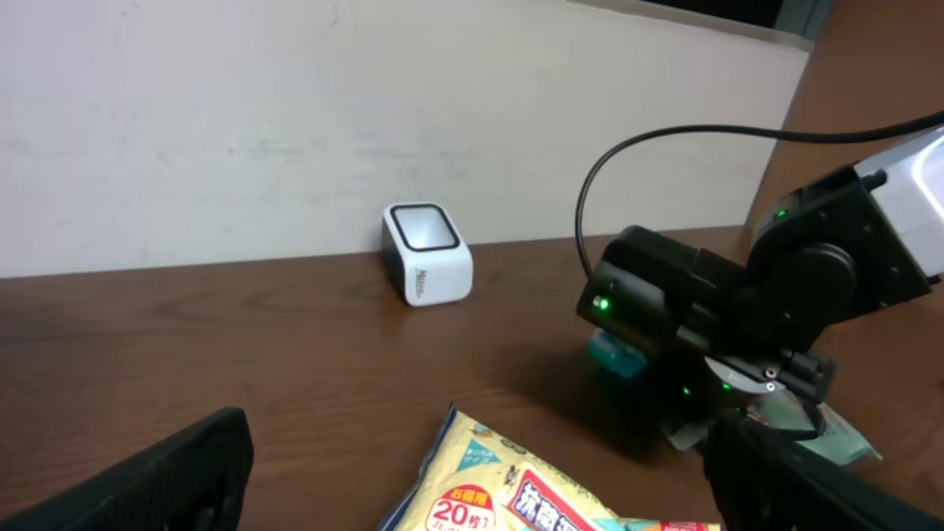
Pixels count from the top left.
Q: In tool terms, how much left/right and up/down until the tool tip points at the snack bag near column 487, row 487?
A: 0.8 centimetres right / 17.9 centimetres down
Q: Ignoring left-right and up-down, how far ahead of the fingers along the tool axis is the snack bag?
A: Roughly 13.3 centimetres
